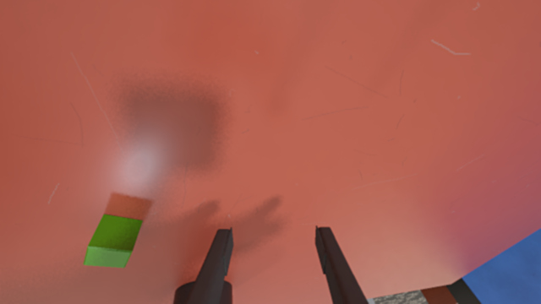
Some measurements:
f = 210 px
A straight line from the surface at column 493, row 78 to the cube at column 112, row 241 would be 10 inches long.
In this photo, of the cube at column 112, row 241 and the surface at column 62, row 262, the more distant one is the surface at column 62, row 262.
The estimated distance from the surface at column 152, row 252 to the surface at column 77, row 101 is 5 inches.
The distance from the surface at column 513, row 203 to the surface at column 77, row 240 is 16 inches.
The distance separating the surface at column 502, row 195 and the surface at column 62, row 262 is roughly 16 inches.
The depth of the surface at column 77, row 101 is 4 inches.
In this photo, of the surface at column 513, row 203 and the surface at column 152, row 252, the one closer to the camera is the surface at column 152, row 252.
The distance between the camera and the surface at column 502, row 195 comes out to 9 inches.
